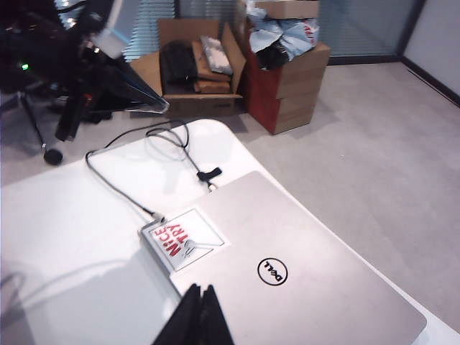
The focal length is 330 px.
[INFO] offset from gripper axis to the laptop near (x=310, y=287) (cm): right: 10.1, down: 26.3
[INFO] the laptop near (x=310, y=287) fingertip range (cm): 35.7
